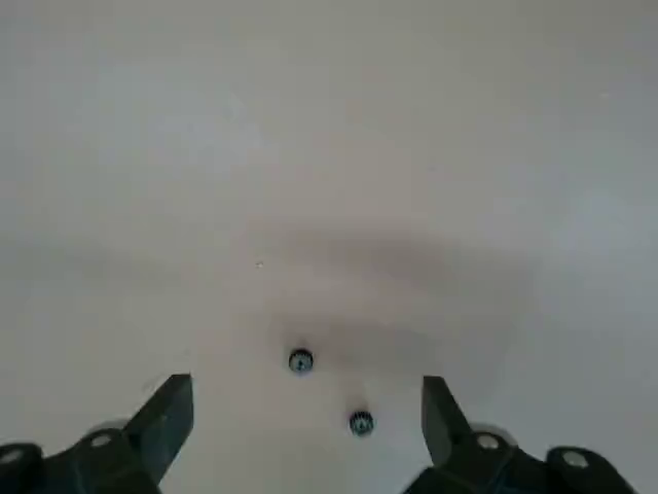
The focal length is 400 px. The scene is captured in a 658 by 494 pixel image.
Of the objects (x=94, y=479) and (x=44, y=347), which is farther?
(x=44, y=347)

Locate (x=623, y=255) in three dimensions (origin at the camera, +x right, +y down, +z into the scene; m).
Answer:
(0.263, 0.003, 0.355)

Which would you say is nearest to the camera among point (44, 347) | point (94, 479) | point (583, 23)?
point (94, 479)

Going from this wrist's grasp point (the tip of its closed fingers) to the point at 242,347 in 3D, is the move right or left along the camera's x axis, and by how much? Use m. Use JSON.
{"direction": "left", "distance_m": 0.070}

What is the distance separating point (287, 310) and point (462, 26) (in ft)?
0.909

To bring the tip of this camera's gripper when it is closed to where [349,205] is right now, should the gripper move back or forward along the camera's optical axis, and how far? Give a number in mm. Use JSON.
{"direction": "forward", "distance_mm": 183}

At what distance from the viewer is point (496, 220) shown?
346 millimetres

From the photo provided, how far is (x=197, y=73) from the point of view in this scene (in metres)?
0.319

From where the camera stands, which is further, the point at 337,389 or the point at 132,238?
the point at 337,389

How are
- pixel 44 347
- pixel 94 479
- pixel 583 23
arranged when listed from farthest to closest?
pixel 44 347
pixel 583 23
pixel 94 479

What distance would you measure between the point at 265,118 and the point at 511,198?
219 mm

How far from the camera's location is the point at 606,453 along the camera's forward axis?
38.4cm

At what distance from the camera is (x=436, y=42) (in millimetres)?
322

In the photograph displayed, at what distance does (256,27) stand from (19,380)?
366 mm

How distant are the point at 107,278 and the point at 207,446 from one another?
0.177m

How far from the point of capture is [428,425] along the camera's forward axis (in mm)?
131

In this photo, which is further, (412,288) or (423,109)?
(412,288)

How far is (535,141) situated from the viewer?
0.337 meters

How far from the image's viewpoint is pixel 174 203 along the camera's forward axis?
1.094 feet

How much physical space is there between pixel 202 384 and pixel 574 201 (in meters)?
0.367

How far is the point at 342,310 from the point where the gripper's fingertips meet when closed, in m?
0.197

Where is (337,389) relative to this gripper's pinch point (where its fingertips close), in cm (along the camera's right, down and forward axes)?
(1.5, 7.4, 20.7)

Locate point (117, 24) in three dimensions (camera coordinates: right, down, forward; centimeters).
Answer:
(-16.8, -18.0, 31.2)

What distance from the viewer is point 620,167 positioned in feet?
1.125

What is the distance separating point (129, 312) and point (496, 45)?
0.383 metres

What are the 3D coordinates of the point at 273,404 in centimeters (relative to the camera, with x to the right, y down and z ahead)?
(-5.2, 13.9, 36.3)

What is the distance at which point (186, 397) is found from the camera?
13.8cm
